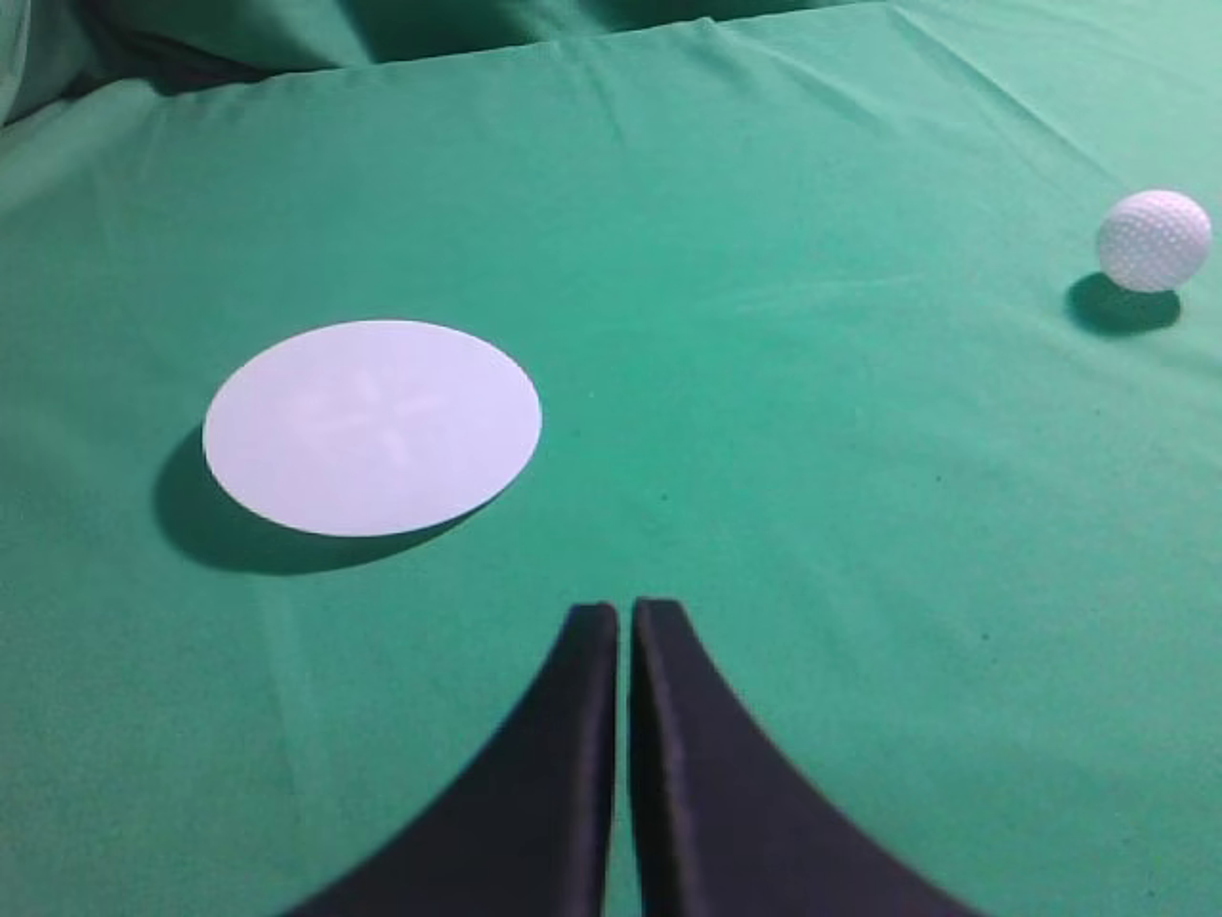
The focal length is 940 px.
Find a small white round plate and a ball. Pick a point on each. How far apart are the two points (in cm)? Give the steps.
Small white round plate: pixel (363, 428), depth ~ 33.7 cm
Ball: pixel (1156, 234), depth ~ 36.0 cm
Difference in the image plane ~ 30.4 cm
Depth difference = 36.0 - 33.7 = 2.3 cm
Distance = sqrt(difference in the image plane**2 + depth difference**2) = sqrt(30.4**2 + 2.3**2) = 30.5 cm
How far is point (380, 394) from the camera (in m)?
0.351
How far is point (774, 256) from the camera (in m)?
0.426
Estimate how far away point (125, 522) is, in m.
0.317
